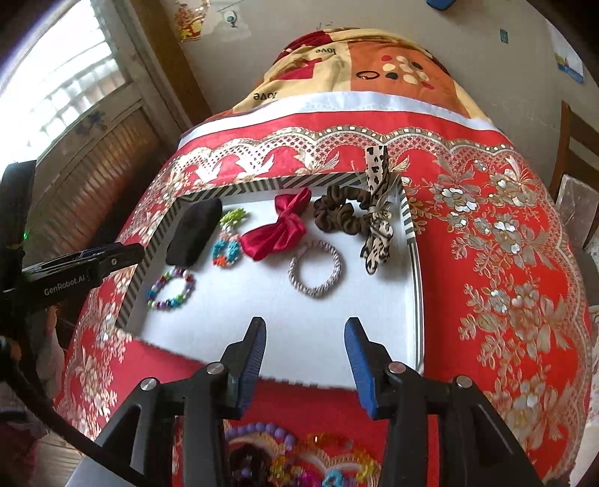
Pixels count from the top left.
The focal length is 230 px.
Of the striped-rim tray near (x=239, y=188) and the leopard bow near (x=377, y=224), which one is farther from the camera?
the striped-rim tray
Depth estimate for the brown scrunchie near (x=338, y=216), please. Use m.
about 0.232 m
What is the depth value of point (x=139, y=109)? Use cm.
about 45.0 cm
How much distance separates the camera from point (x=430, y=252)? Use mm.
about 216 mm
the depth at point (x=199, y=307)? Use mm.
about 242 mm
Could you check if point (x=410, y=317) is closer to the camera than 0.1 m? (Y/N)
N
